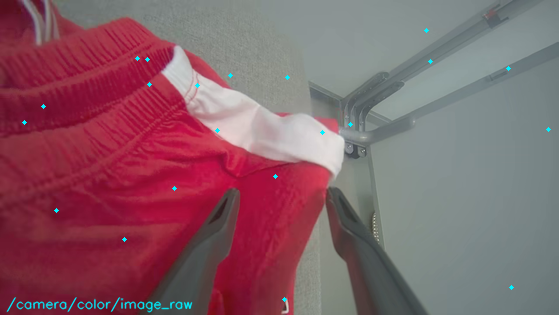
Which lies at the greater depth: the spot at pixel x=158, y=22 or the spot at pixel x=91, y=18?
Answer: the spot at pixel x=158, y=22
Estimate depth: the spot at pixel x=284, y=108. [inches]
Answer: about 9.7 inches
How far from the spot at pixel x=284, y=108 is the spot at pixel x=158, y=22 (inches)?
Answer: about 5.6 inches
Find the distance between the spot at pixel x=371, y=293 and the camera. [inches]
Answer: about 2.4 inches
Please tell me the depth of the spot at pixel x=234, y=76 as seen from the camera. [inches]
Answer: about 8.5 inches
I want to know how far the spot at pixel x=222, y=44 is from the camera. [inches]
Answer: about 8.8 inches
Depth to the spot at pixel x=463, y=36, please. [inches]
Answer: about 19.2 inches
